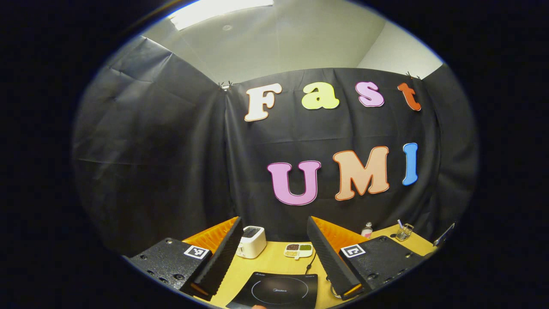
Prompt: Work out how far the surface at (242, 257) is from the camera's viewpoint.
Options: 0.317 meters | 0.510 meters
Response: 0.510 meters

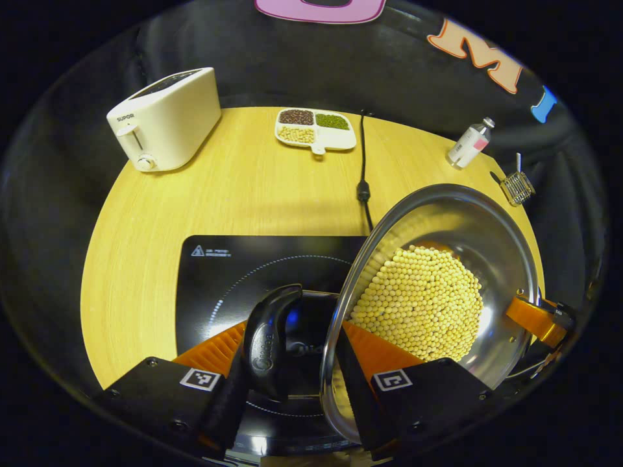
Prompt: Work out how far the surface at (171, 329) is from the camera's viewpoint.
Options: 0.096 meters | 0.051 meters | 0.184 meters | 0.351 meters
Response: 0.184 meters

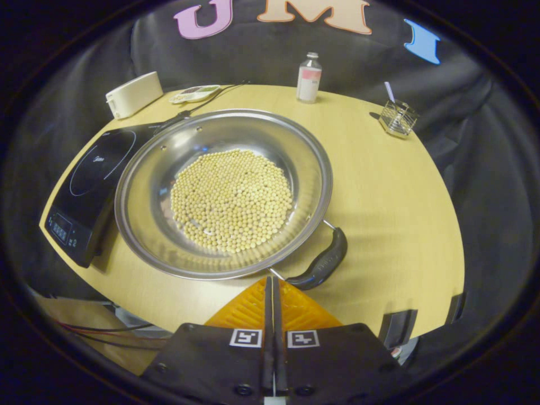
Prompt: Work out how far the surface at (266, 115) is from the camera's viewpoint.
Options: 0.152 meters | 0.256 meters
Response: 0.256 meters

